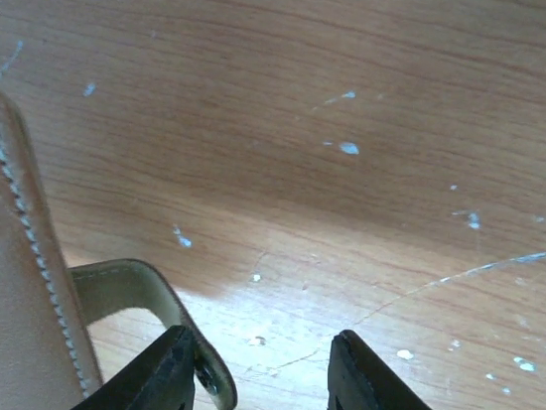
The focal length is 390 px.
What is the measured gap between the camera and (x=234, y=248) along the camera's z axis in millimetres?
151

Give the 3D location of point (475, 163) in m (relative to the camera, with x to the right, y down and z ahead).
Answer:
(0.068, -0.014, 0.133)

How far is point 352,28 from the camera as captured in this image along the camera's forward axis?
13.3 cm

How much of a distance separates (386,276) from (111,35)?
13.8 centimetres

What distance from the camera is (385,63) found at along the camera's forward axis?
13.3cm

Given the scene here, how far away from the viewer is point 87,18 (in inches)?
5.80

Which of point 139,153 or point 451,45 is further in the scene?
point 139,153

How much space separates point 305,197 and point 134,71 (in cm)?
8.1

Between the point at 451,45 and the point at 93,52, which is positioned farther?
the point at 93,52

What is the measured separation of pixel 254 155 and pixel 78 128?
7.4cm

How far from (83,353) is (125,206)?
0.274 ft

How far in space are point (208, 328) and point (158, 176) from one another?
6.5 centimetres

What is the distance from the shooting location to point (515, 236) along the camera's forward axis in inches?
5.28

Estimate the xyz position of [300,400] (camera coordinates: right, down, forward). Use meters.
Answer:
(0.011, 0.080, 0.156)

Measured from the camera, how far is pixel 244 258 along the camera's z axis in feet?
0.496

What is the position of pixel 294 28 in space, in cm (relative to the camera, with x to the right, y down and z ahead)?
(0.7, -6.1, 13.6)

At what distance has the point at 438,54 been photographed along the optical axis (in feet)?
0.425

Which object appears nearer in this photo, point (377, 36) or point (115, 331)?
point (377, 36)

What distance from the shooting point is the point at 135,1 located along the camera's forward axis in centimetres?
14.3

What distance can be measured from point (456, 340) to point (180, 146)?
0.412 ft

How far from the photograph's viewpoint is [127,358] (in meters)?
0.167
